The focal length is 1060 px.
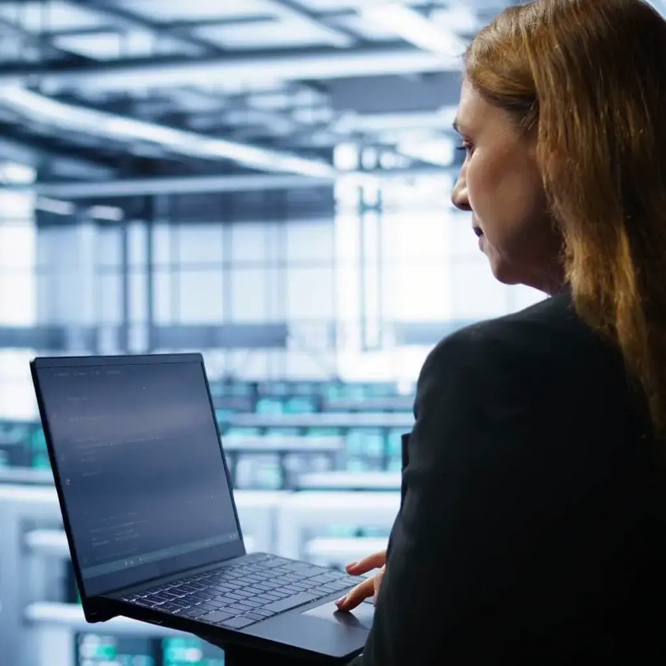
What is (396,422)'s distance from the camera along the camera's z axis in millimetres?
8359

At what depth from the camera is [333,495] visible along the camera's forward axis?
7.70 feet

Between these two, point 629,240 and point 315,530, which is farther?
point 315,530

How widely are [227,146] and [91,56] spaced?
1511 millimetres

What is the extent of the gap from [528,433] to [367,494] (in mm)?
1722

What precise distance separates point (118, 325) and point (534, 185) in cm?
1687

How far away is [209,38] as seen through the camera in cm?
714

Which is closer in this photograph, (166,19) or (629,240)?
(629,240)

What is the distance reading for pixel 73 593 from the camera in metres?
2.50

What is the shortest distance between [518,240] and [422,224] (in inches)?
592

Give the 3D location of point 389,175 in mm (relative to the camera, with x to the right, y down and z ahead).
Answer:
(524, -1451, 9773)

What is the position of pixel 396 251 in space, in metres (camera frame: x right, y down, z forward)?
(0.94, -1.21, 15.76)

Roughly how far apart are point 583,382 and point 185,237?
16.3m

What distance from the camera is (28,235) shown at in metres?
16.9

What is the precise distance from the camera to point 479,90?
90 centimetres

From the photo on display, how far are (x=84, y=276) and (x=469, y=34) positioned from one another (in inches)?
453

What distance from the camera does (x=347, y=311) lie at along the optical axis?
1625 centimetres

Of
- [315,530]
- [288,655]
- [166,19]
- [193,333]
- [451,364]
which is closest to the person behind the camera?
[451,364]

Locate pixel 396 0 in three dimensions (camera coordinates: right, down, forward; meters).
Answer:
(0.24, -1.24, 3.96)

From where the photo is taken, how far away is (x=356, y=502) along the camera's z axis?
2.26 m

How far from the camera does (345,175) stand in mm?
9672

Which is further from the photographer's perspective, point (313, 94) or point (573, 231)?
point (313, 94)

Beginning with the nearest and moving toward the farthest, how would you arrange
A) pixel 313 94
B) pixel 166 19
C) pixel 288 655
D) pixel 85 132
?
pixel 288 655 < pixel 166 19 < pixel 313 94 < pixel 85 132
